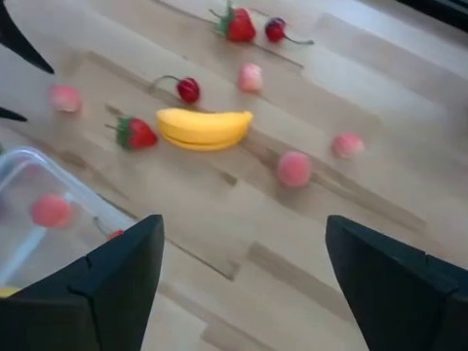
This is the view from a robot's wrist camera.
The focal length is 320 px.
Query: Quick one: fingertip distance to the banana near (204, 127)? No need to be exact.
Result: 0.21 m
